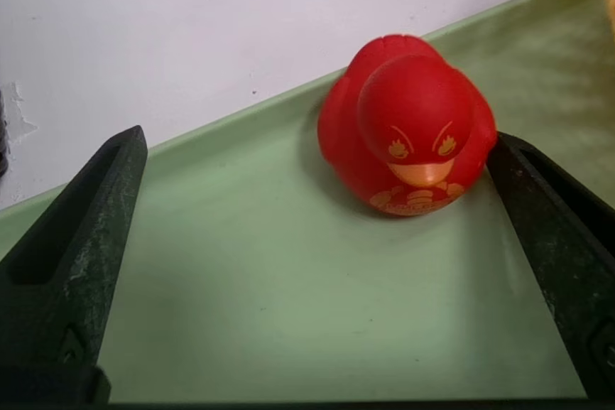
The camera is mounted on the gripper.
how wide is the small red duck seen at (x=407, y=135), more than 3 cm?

Yes.

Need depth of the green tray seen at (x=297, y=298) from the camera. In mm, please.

121 mm.

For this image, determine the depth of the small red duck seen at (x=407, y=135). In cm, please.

10.2 cm.

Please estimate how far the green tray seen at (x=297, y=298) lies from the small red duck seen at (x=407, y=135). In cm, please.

5.2 cm.

